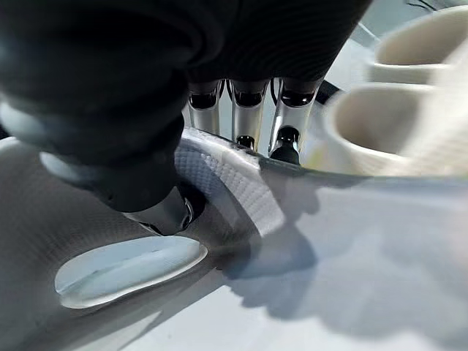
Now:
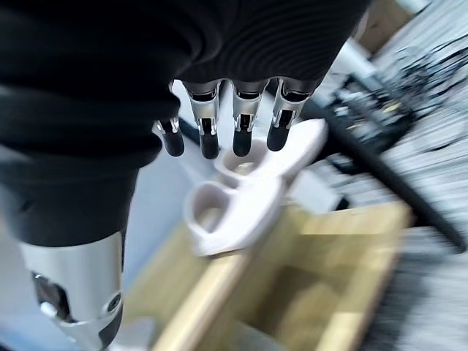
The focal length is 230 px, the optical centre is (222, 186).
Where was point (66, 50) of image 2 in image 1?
on the gripper
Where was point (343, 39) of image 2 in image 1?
on the gripper
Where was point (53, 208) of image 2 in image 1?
on the gripper
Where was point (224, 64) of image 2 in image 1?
on the gripper
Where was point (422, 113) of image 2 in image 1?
out of view
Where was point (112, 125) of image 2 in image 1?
on the gripper
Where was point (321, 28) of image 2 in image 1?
on the gripper
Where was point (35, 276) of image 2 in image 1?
on the gripper
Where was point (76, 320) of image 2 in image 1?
on the gripper
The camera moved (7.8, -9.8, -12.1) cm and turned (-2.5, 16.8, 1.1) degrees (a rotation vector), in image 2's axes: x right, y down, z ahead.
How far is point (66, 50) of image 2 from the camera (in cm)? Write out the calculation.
In image 1: it moves with the camera, so can't triangulate
Depth ≈ 3.9 cm
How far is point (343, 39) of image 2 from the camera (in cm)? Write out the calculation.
In image 1: it moves with the camera, so can't triangulate
Depth ≈ 6.8 cm
